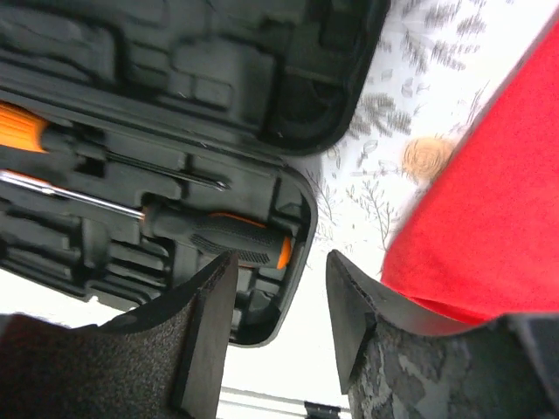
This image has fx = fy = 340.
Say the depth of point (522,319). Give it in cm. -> I'd estimate 3.3 cm.
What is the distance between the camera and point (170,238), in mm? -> Close to 228 mm.
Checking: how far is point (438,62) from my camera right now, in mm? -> I'd say 182 mm.
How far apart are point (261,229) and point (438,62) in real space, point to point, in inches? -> roughly 5.4 in
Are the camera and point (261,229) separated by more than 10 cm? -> yes
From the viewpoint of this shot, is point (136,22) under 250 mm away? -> yes
